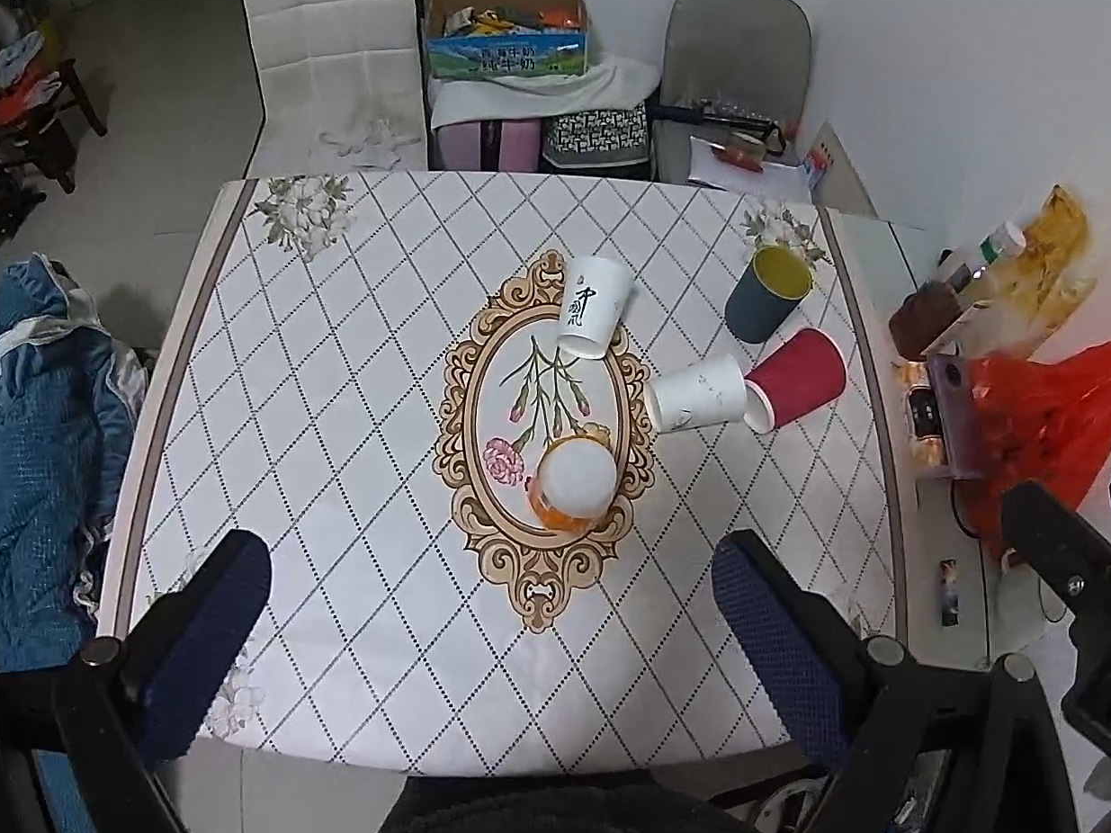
Is the plain white cup at (597, 285) too wide for the robot's fingers, which open to 8 cm? Return a boolean.
=> False
Is the width of the orange-and-white cup at (572, 488) greater than 10 cm? Return a boolean.
=> False
Down or up in the picture: which way must the plain white cup at (597, 285) go to end up at the orange-and-white cup at (572, 488)?
=> down
Seen in the photo, is the red cup at (801, 374) positioned left or right of the cardboard box at (532, 53)?
=> right
Using the cardboard box at (532, 53) as the baseline, is the plain white cup at (597, 285) closer to the camera or farther from it?
=> closer
